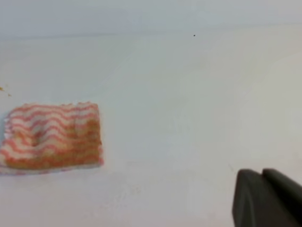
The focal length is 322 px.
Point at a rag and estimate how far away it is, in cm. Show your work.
Pixel: (51, 137)
Edges: (2, 139), (100, 134)
Size in pixels = √((100 - 2)² + (139 - 134)²) = 98 px
True size ≈ 10.5 cm
Distance from the camera = focal length × true size / size in pixels = 322 × 10.5 / 98 = 34.5 cm
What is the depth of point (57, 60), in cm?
51.7
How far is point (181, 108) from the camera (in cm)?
43.6
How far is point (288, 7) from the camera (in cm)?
65.3
